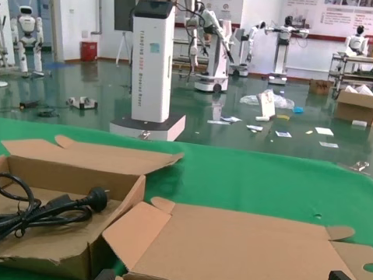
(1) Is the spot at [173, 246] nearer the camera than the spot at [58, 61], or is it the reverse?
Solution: the spot at [173, 246]
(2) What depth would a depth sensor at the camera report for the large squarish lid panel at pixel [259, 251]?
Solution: ~14.6 inches
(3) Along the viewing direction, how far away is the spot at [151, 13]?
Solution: ~93.9 inches
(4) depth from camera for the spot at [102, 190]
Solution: ~18.2 inches
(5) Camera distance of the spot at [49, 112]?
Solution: ~143.8 inches
